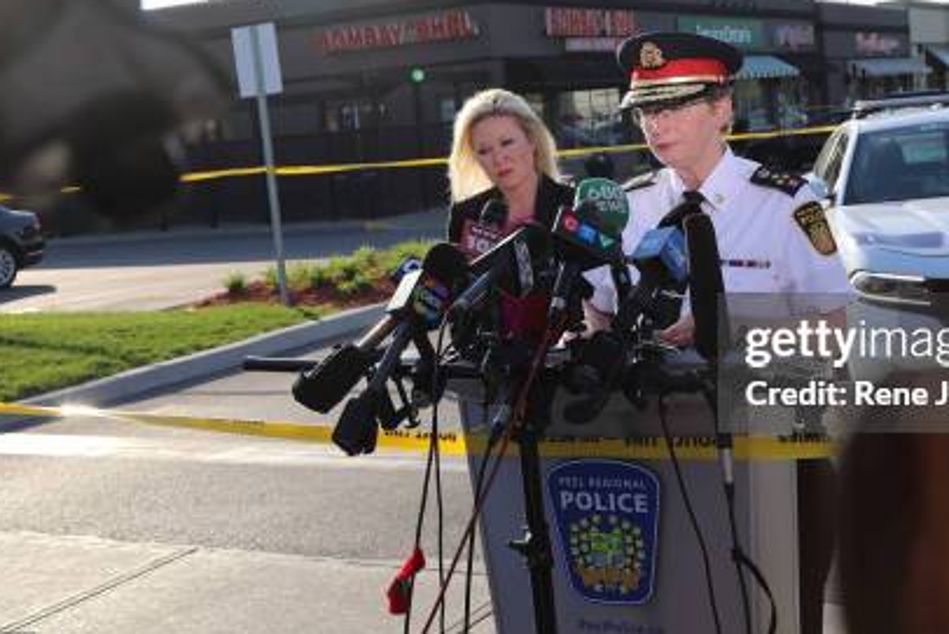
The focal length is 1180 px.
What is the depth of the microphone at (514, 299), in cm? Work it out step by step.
Opposite edges: (519, 227), (519, 324)
Real span parallel to the image plane ~ 15.7 cm
Apparent span = 324 - 227 = 97 px
Depth = focal length * real span / apparent span = 1180 * 15.7 / 97 = 191.0 cm
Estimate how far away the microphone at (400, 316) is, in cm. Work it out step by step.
Opposite edges: (463, 253), (311, 411)
Real span parallel to the image plane ~ 34.3 cm
Apparent span = sqrt((463 - 311)**2 + (411 - 253)**2) = 219 px
Depth = focal length * real span / apparent span = 1180 * 34.3 / 219 = 184.8 cm
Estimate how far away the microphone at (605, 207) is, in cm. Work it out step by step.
Opposite edges: (604, 177), (604, 236)
Real span parallel to the image plane ~ 9.9 cm
Apparent span = 236 - 177 = 59 px
Depth = focal length * real span / apparent span = 1180 * 9.9 / 59 = 198.0 cm
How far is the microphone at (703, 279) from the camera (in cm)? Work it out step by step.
Opposite edges: (702, 212), (711, 363)
Real span parallel to the image plane ~ 22.1 cm
Apparent span = sqrt((711 - 702)**2 + (363 - 212)**2) = 151 px
Depth = focal length * real span / apparent span = 1180 * 22.1 / 151 = 172.7 cm
